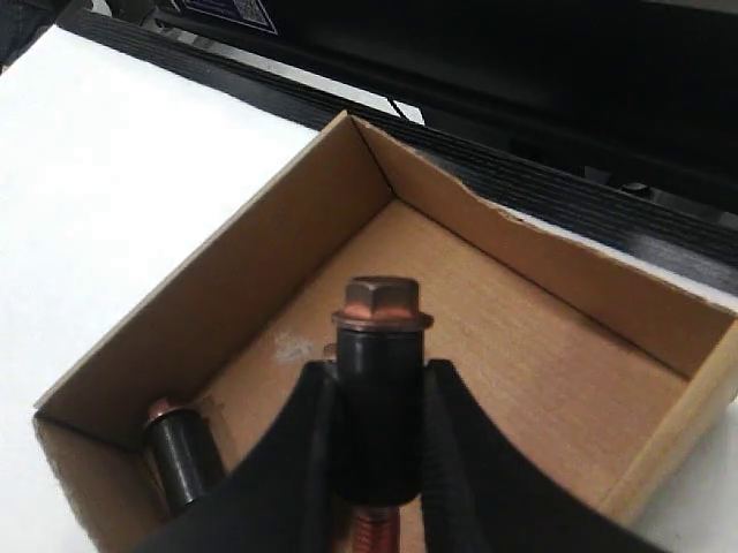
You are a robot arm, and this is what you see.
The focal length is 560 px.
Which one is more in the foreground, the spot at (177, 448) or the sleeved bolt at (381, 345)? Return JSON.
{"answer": "sleeved bolt at (381, 345)"}
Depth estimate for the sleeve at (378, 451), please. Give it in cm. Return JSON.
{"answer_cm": 10.8}
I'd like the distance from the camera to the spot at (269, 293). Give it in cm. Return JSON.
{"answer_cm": 22.7}
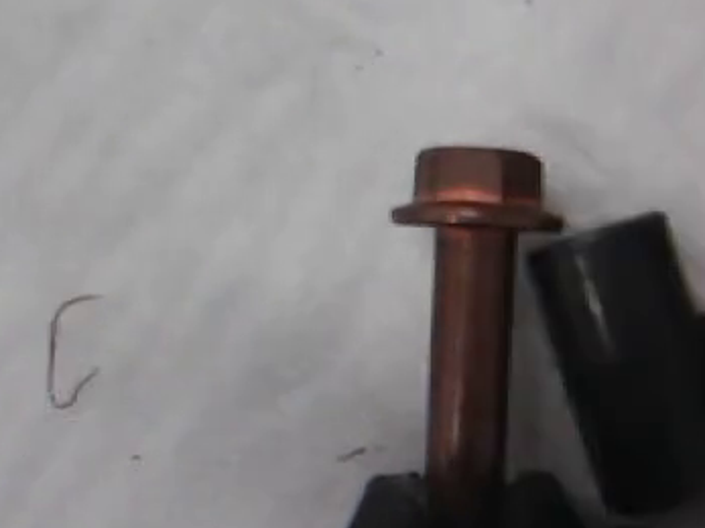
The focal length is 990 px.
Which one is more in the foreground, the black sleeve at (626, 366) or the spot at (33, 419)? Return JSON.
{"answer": "black sleeve at (626, 366)"}
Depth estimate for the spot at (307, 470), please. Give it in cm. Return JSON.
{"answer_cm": 13.9}
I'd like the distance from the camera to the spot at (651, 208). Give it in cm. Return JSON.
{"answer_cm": 12.3}
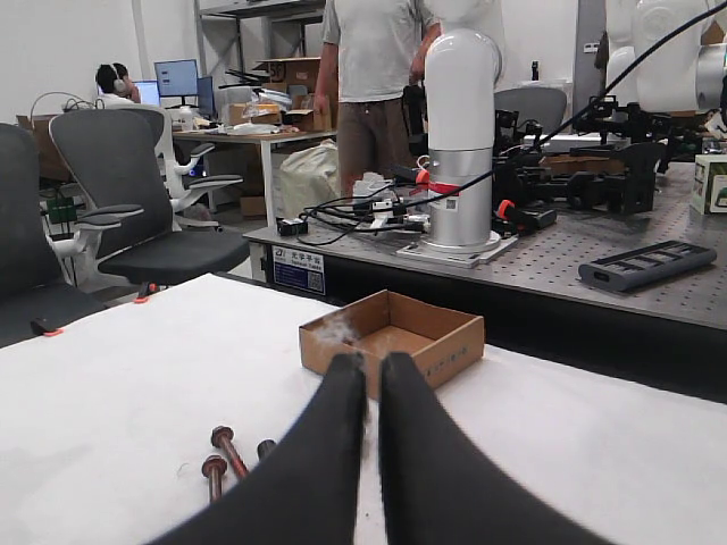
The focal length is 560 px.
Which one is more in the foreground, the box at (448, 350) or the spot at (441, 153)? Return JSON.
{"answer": "box at (448, 350)"}
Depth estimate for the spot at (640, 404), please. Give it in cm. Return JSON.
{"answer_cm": 54.4}
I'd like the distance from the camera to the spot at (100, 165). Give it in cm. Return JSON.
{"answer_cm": 213.2}
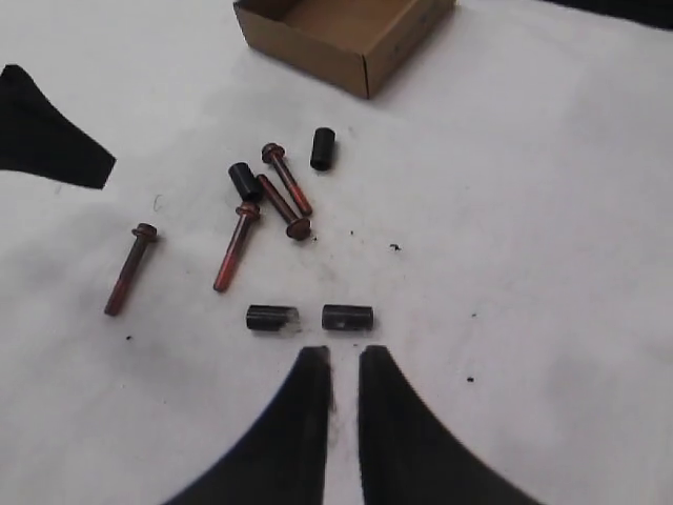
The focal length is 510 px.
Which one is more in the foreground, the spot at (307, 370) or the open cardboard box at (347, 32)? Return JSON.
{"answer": "spot at (307, 370)"}
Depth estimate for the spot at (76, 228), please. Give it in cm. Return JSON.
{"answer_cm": 44.3}
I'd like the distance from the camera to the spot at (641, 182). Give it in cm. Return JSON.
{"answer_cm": 39.7}
